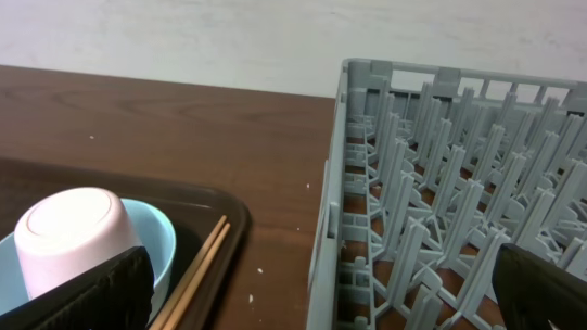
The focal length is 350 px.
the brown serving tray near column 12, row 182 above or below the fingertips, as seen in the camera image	above
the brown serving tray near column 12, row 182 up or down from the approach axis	down
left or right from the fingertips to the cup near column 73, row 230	left
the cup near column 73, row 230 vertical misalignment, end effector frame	down by 0.058 m
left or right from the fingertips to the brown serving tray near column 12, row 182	left
